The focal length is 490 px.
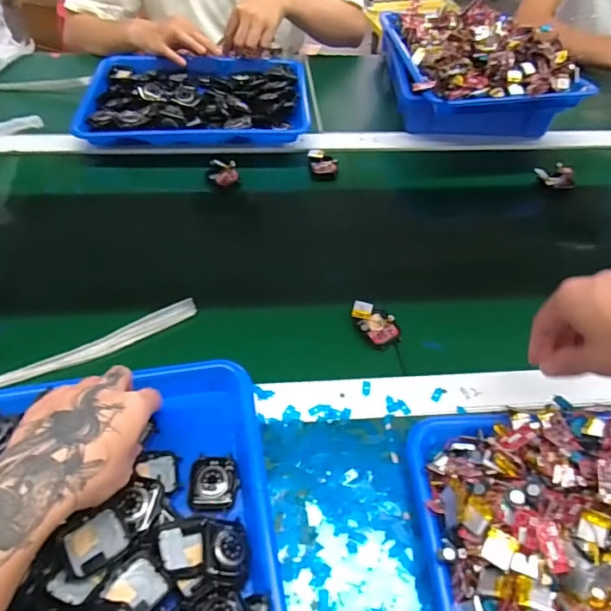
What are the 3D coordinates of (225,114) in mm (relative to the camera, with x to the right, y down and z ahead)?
(-115, -273, 704)

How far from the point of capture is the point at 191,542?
1.183 ft

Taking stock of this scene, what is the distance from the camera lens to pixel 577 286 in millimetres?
334

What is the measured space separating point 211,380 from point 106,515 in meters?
0.13

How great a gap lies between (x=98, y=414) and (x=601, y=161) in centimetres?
112.9

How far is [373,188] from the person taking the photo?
0.70 meters

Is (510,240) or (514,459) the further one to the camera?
(510,240)

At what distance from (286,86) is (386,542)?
0.63m

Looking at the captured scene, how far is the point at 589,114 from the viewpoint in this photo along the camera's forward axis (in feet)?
2.82

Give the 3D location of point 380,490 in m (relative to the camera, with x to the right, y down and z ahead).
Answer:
(0.062, 0.153, 0.408)

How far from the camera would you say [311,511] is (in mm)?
393

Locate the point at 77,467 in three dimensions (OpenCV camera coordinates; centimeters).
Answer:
(-13.4, 9.6, 29.0)

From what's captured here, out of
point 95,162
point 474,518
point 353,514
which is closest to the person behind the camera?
point 474,518

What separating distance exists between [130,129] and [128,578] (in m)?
0.56

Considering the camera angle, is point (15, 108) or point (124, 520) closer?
point (124, 520)

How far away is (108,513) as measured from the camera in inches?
13.68

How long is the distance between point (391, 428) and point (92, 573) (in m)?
0.26

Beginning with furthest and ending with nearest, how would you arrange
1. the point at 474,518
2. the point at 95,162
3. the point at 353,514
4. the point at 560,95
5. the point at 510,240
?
the point at 510,240 > the point at 95,162 > the point at 560,95 > the point at 353,514 > the point at 474,518

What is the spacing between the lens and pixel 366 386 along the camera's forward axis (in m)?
0.47

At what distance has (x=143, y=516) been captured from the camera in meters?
0.35

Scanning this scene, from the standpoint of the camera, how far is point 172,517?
0.37m

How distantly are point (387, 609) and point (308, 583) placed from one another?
0.06 metres

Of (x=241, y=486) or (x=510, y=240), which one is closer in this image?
(x=241, y=486)
